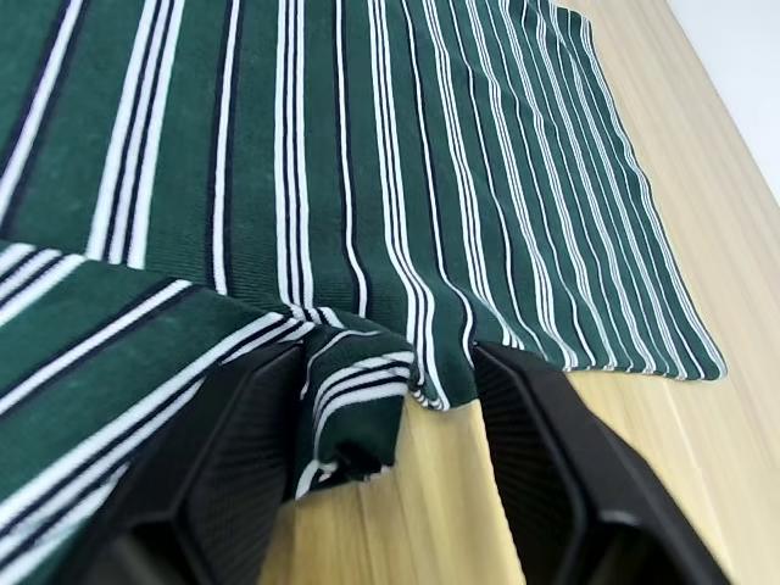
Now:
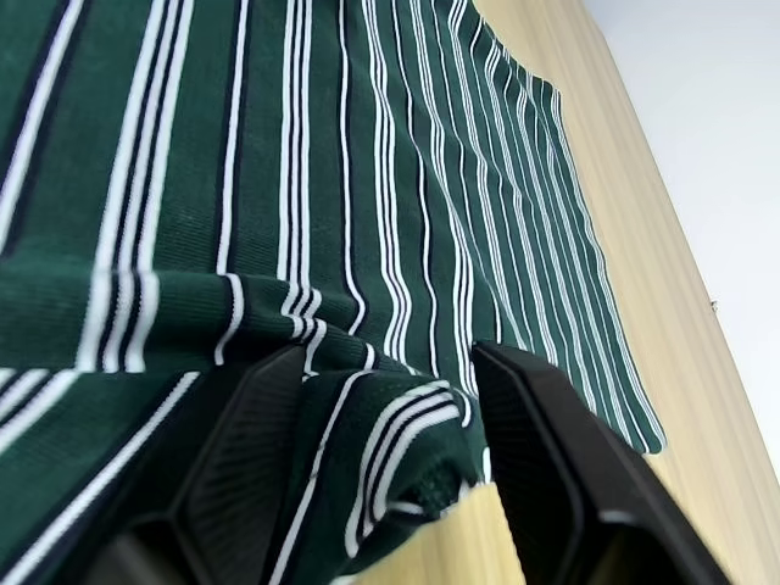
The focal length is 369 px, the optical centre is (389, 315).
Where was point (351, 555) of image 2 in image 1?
moved
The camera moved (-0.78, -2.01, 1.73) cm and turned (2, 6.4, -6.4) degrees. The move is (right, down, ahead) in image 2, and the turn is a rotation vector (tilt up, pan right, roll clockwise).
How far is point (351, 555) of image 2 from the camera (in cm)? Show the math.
In image 1: it moved, so can't triangulate
Depth ≈ 8.2 cm
